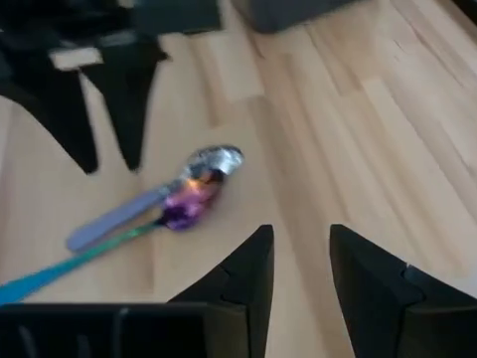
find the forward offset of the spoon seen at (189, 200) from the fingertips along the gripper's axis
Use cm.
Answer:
14.2 cm from the fingertips.
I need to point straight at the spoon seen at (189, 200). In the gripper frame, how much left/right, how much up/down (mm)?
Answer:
Move 80 mm left and 50 mm down.
